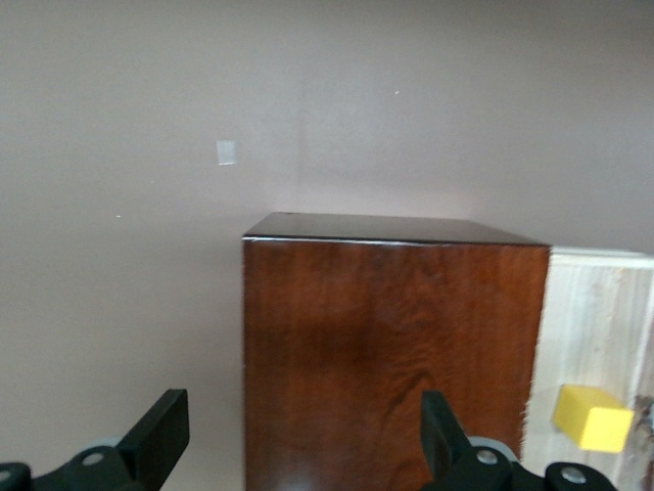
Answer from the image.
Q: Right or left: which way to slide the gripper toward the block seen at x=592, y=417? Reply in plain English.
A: Right, judging by the image.
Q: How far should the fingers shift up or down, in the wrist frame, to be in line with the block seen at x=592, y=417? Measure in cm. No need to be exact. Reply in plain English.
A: Offset is 14 cm down.
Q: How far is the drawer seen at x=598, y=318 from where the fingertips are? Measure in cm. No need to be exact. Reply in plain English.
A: Approximately 42 cm.
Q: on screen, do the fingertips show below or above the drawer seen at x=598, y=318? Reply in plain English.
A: The fingertips appear below the drawer seen at x=598, y=318 in the photo.
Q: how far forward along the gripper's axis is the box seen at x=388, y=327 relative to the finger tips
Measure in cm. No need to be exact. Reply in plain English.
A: 17 cm or so.
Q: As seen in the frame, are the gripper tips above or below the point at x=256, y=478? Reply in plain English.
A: The gripper tips appear above the point at x=256, y=478 in the frame.
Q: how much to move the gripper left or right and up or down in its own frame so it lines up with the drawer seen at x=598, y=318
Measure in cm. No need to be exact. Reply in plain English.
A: Go 32 cm right and 4 cm down.
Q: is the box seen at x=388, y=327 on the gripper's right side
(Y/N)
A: Y.
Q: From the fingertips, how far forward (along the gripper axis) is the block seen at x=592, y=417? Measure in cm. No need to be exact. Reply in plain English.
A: It's 24 cm.
